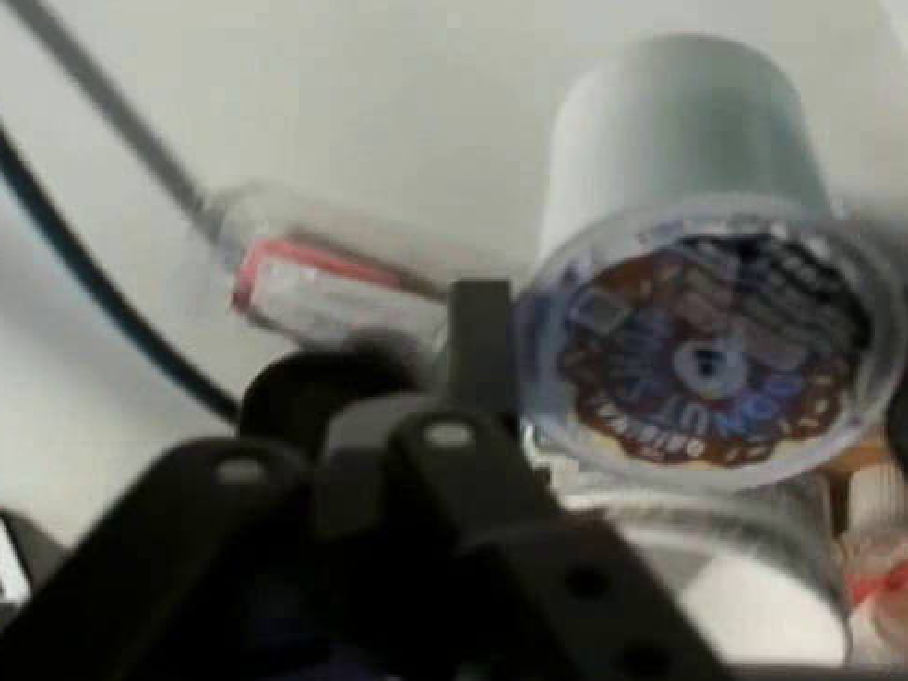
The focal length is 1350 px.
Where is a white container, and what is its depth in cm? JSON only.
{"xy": [713, 309], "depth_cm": 16.0}
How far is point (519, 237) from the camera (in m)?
0.40
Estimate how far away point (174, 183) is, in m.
0.41
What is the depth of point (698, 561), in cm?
35.3
